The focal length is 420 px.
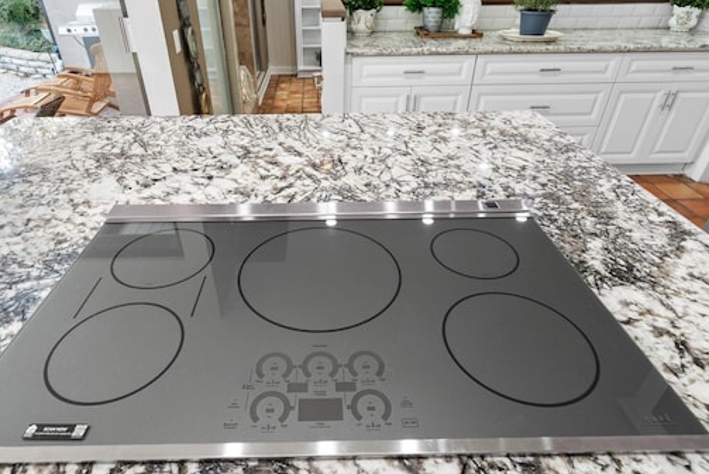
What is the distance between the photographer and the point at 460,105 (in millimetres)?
2707

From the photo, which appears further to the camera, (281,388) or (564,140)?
(564,140)

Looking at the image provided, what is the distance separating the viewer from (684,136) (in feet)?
9.65

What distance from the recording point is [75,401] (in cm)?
45

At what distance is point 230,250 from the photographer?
696 millimetres

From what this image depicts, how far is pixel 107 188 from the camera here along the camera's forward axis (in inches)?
34.5

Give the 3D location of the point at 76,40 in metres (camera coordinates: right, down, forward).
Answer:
(-2.16, -1.53, 3.11)

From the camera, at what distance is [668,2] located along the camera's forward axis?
9.67ft

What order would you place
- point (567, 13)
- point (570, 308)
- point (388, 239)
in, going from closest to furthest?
1. point (570, 308)
2. point (388, 239)
3. point (567, 13)

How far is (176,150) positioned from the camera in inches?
41.3

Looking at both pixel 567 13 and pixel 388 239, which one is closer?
pixel 388 239

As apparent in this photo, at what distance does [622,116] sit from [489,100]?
0.86 m

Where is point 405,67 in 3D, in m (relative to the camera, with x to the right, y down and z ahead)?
(0.30, -1.02, 2.56)

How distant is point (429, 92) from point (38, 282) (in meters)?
2.44

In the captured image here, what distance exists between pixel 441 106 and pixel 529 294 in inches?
90.9

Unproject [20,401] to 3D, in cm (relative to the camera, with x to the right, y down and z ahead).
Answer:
(-37, 18, 45)

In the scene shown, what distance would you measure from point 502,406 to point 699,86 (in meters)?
3.22

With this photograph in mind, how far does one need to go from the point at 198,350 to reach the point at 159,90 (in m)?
1.70

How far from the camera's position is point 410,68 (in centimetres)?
256

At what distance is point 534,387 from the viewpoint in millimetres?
492

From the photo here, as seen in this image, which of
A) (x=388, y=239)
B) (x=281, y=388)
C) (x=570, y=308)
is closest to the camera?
(x=281, y=388)

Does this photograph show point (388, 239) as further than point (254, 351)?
Yes

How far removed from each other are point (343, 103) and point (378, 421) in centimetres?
246
